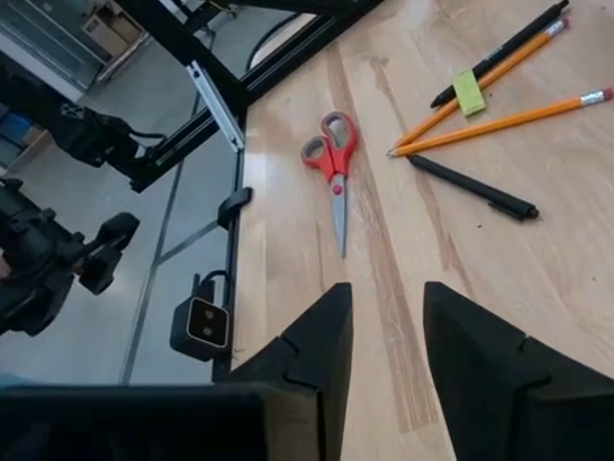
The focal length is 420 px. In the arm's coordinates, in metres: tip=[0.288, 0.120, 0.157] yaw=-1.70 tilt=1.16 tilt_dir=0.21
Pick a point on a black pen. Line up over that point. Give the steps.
Black pen: pixel (504, 203)
Going straight down, the gripper lands at: (569, 432)
Gap right in the picture ≈ 0.005 m, ignoring height (the point only appears left of the landing spot because of the viewpoint)
Gap up in the picture ≈ 0.147 m
Picture right, in the arm's axes = (cos(yaw), sin(yaw)) = (cos(-1.70), sin(-1.70)) = (-0.129, -0.992)
Picture up, in the arm's axes = (-sin(yaw), cos(yaw)) = (0.992, -0.129)
Move = gap right × picture right + gap up × picture up = 0.005 × (-0.129, -0.992) + 0.147 × (0.992, -0.129) = (0.145, -0.024) m
Goal = tip + move = (0.288, 0.120) + (0.145, -0.024) = (0.433, 0.096) m
Distance to move = √(0.145² + (-0.024)²) = 0.147 m
Lined up to begin with (within 0.02 m)? 0.147 ≥ 0.02, so no
